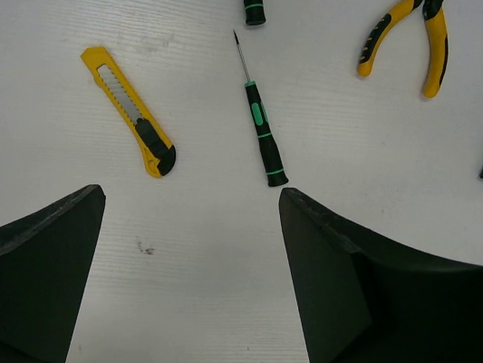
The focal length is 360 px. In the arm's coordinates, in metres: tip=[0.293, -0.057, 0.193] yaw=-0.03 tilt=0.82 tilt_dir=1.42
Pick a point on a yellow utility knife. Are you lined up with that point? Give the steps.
Yellow utility knife: pixel (128, 112)
Spot straight below the gripper: (175, 158)
Gap right in the image ≈ -0.041 m
Gap up in the image ≈ 0.042 m
Image right, in the arm's axes = (cos(yaw), sin(yaw)) = (cos(-0.03), sin(-0.03)) = (1.000, -0.030)
Image up, in the arm's axes = (-sin(yaw), cos(yaw)) = (0.030, 1.000)
Move = gap right * image right + gap up * image up = -0.041 * (1.000, -0.030) + 0.042 * (0.030, 1.000) = (-0.040, 0.043) m
New position = tip + move = (0.293, -0.057) + (-0.040, 0.043) = (0.253, -0.014) m
Distance to move = sqrt((-0.040)^2 + 0.043^2) = 0.059 m
Lined up (within 0.02 m)? 0.059 >= 0.02, so no
